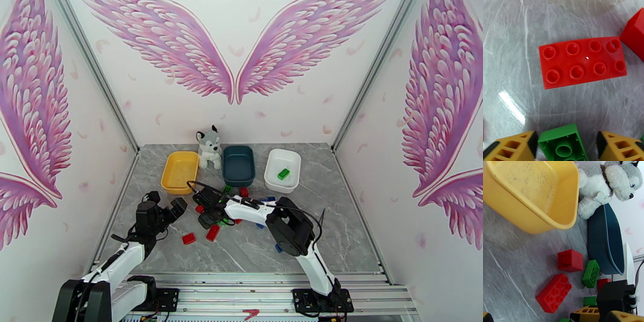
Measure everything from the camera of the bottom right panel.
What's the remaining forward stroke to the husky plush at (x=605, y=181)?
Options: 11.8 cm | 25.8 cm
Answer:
25.8 cm
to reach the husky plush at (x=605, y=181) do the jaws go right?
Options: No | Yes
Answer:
Yes
